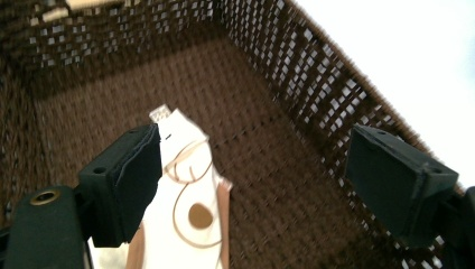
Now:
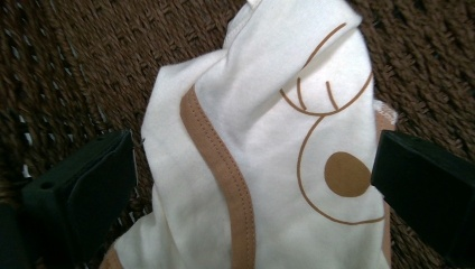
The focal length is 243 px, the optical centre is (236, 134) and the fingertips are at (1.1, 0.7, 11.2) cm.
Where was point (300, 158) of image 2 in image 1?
[175, 207]
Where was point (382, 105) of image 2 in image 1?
[223, 180]
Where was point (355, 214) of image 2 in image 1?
[205, 240]
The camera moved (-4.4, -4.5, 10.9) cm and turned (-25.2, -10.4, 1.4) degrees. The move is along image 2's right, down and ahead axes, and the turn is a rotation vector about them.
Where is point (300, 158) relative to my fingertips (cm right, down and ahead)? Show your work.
Match in image 1: (175, 207)
Lens distortion: small
With the camera's turn undone = (175, 207) rotated by (25.2, 10.4, -1.4) degrees = (223, 98)
Shift in x = 223 − 300 = -77 px
Pixels from centre = 223 − 236 = -13 px
Depth = (focal length × move right − pixels from centre × move ahead) ÷ shift = (243 × (-4.4) − (-13) × 10.9) ÷ (-77) = (-1069.2 − (-141.7)) ÷ (-77) = -927.5 ÷ (-77) = 12.0 cm
Right of the camera = (x − centre x) × depth ÷ focal length = (300 − 236) × 12.0 ÷ 243 = 3.2 cm
Down from the camera = (y − centre y) × depth ÷ focal length = (158 − 134) × 12.0 ÷ 243 = 1.2 cm
Offset = (right, down, depth) − fingertips = (3.2, 1.2, 12.0) − (1.1, 0.7, 11.2) = (2.1, 0.5, 0.8) cm
If I closed now, would that point be between the fingertips? maybe
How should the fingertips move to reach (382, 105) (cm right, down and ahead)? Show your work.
Match in image 1: (223, 180)
Lens distortion: small
With the camera's turn undone = (223, 180) rotated by (25.2, 10.4, -1.4) degrees = (268, 71)
Shift in x = 268 − 382 = -114 px
Pixels from centre = 268 − 236 = 32 px
Depth = (focal length × move right − pixels from centre × move ahead) ÷ shift = (243 × (-4.4) − 32 × 10.9) ÷ (-114) = (-1069.2 − 348.8) ÷ (-114) = -1418 ÷ (-114) = 12.4 cm
Right of the camera = (x − centre x) × depth ÷ focal length = (382 − 236) × 12.4 ÷ 243 = 7.5 cm
Down from the camera = (y − centre y) × depth ÷ focal length = (105 − 134) × 12.4 ÷ 243 = -1.5 cm
Offset = (right, down, depth) − fingertips = (7.5, -1.5, 12.4) − (1.1, 0.7, 11.2) = (6.4, -2.2, 1.2) cm
If I closed now, would that point be between the fingertips? no
